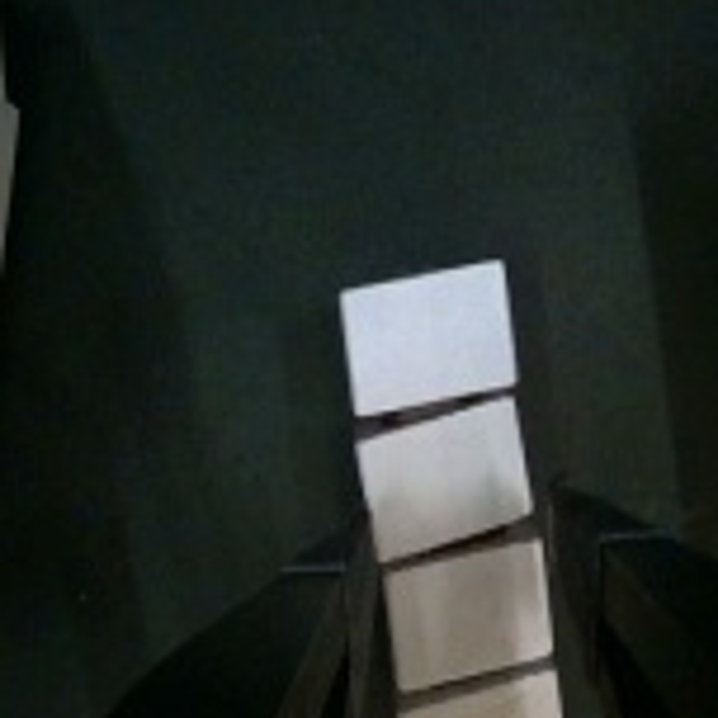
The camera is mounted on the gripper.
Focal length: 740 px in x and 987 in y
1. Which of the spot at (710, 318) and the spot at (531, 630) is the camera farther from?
spot at (710, 318)
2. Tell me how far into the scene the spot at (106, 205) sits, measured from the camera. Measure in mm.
175
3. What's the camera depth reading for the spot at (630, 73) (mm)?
170
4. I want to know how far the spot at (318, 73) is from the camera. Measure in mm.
173
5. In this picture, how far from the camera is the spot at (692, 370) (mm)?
172
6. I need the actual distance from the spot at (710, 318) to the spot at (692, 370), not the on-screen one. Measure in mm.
10
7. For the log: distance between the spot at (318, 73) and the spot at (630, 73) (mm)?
73
